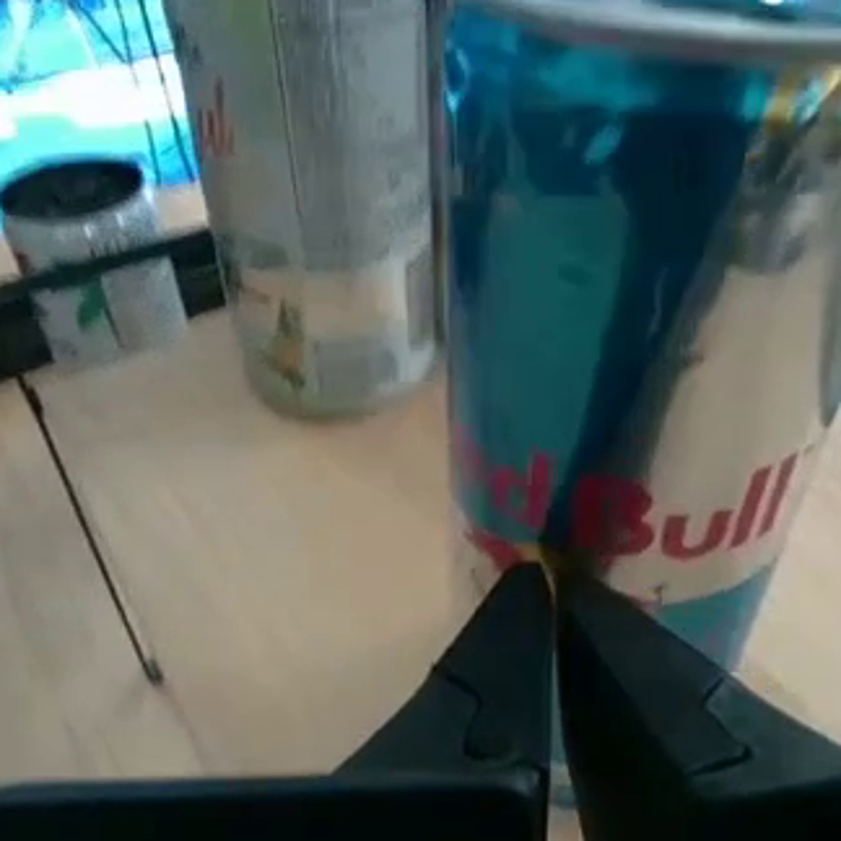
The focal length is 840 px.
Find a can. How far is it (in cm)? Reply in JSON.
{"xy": [304, 55], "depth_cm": 16.9}
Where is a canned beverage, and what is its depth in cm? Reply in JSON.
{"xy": [696, 128], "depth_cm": 7.2}
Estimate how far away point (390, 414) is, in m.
0.24
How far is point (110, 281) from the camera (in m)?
0.32
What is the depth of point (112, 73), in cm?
304.0
